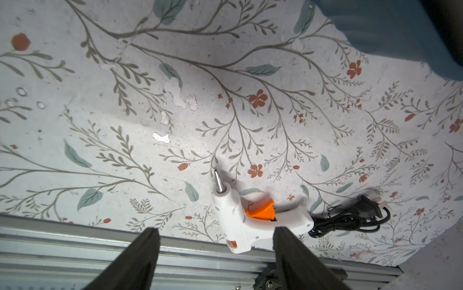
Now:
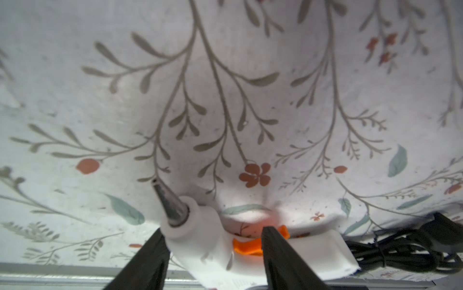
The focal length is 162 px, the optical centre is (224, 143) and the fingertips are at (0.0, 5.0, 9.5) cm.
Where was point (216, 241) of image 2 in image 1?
[238, 203]
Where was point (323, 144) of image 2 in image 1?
[285, 154]
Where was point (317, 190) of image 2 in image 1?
[287, 179]
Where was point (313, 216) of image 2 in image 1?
[288, 197]
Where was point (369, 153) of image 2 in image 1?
[308, 158]
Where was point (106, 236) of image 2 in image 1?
[175, 210]
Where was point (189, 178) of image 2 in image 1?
[225, 172]
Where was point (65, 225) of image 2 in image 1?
[158, 201]
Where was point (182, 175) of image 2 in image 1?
[221, 171]
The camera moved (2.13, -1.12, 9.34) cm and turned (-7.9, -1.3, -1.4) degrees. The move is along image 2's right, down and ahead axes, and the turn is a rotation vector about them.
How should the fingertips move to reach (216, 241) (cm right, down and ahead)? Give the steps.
Same point in image 1: (238, 203)
Lens distortion: small
Corrected for the turn = (238, 203) rotated by (7.9, 1.3, 1.4) degrees = (240, 179)
Disparity in y = 179 - 241 = -62 px
Pixels from centre = 179 - 143 = 36 px
Depth = (focal length · move down - pixels from centre · move ahead) / disparity = (162 · (-1.12) - 36 · 9.34) / (-62) = (-181.44 - 336.24) / (-62) = -517.68 / (-62) = 8.3 cm
Right of the camera ≈ -0.4 cm
Down from the camera ≈ 4.7 cm
Offset = (right, down, depth) - fingertips = (-0.4, 4.7, 8.3) - (0.0, 5.0, 9.5) = (-0.4, -0.3, -1.2) cm
Between the fingers? yes
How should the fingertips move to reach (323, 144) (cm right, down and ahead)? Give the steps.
Same point in image 1: (285, 154)
Lens distortion: small
Corrected for the turn = (285, 154) rotated by (7.9, 1.3, 1.4) degrees = (289, 133)
Disparity in x = 289 - 323 = -34 px
Pixels from centre = 289 - 224 = 65 px
Depth = (focal length · move right - pixels from centre · move ahead) / disparity = (162 · 2.13 - 65 · 9.34) / (-34) = (345.06 - 607.1) / (-34) = -262.04 / (-34) = 7.7 cm
Right of the camera = (x - centre x) · depth / focal length = (323 - 224) · 7.7 / 162 = 4.7 cm
Down from the camera = (y - centre y) · depth / focal length = (144 - 143) · 7.7 / 162 = 0.0 cm
Offset = (right, down, depth) - fingertips = (4.7, 0.0, 7.7) - (0.0, 5.0, 9.5) = (4.7, -5.0, -1.8) cm
Between the fingers? no
